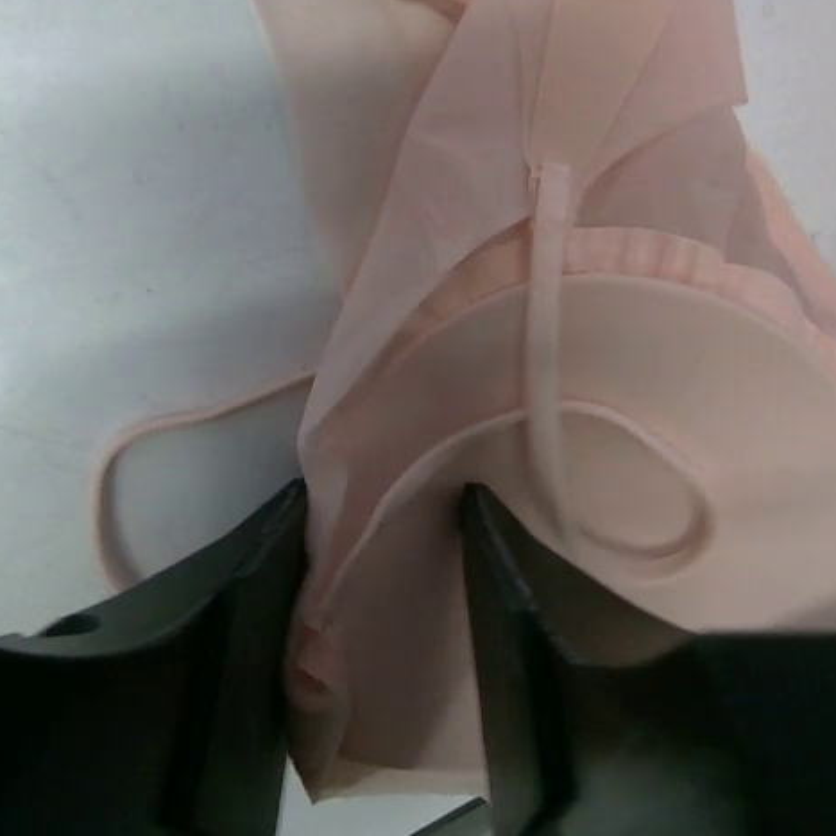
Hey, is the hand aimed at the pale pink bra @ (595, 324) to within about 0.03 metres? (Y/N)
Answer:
N
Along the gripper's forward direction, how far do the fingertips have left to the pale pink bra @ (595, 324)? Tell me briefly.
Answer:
0.014 metres ahead.
